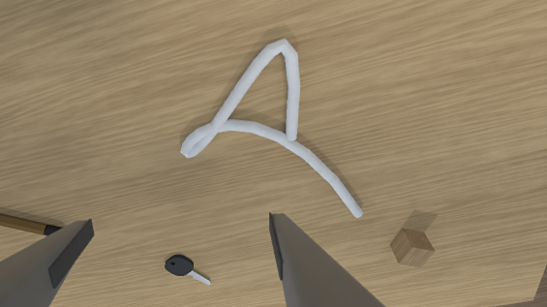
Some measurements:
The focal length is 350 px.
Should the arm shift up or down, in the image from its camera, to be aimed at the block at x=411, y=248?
Judging by the wrist camera, the tool tip reaches alignment with the block at x=411, y=248 by moving down.
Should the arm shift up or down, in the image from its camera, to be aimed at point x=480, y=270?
Judging by the wrist camera, the tool tip reaches alignment with point x=480, y=270 by moving down.
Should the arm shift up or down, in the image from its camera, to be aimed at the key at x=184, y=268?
Judging by the wrist camera, the tool tip reaches alignment with the key at x=184, y=268 by moving down.
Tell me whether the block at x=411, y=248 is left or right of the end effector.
For alignment with the block at x=411, y=248, the direction of travel is right.
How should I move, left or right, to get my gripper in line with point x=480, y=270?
The lateral correction needed for point x=480, y=270 is to the right.
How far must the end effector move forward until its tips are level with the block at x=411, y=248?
Along the gripper's pointing direction, the block at x=411, y=248 lies ahead of the fingertips by 3.3 inches.
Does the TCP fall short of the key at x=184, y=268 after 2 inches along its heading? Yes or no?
Yes.
